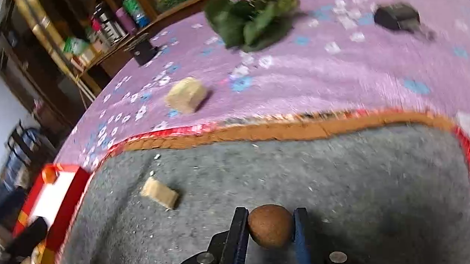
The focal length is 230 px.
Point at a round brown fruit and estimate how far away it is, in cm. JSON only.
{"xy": [270, 222], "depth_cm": 10.3}
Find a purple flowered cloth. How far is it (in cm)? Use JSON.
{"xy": [336, 61], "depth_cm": 21.0}
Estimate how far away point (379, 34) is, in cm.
22.2
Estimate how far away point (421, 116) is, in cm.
12.3
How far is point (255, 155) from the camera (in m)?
0.164
